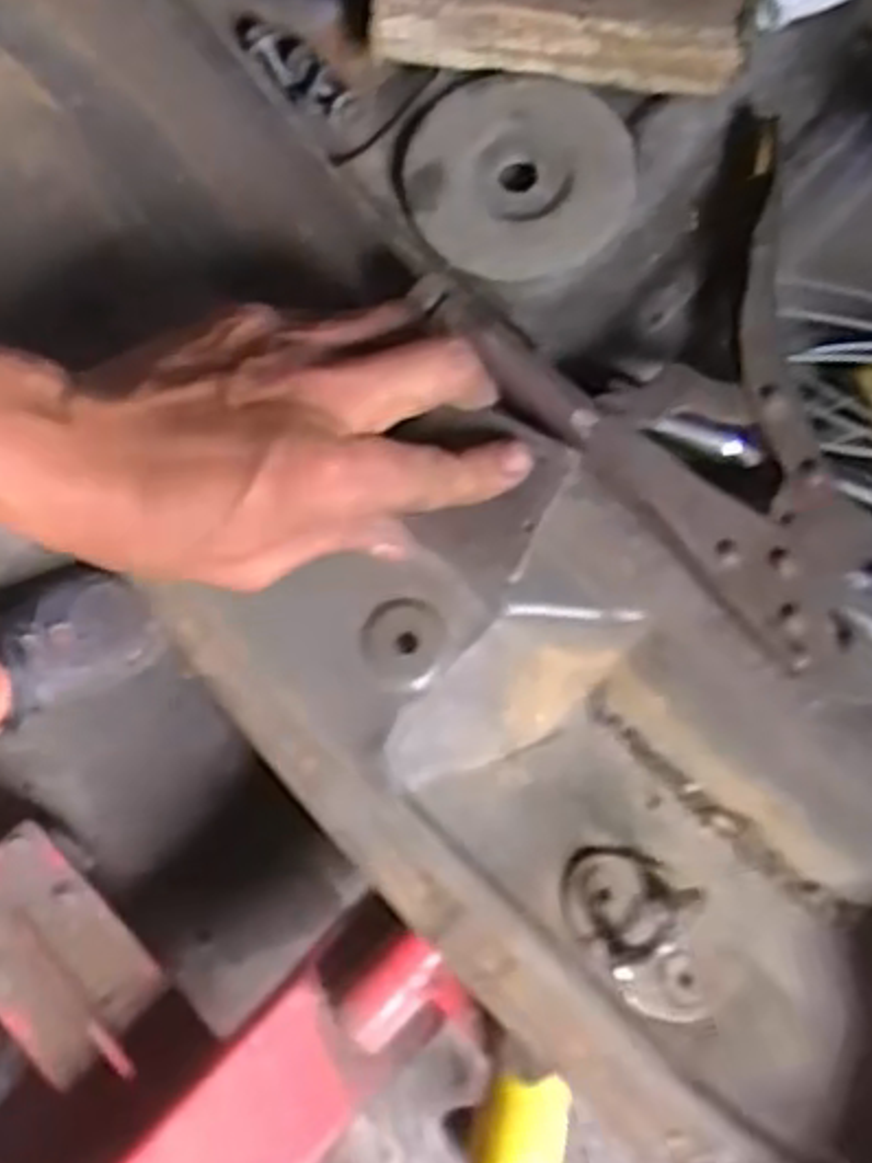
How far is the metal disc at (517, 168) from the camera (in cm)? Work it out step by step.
Endpoints: (399, 180), (638, 180)
Actual size ~ 9.6 cm
Size in pixels = 638 - 399 = 239 px
Focal length ~ 1250 px
Depth = focal length * actual size / size in pixels = 1250 * 9.6 / 239 = 50.2 cm
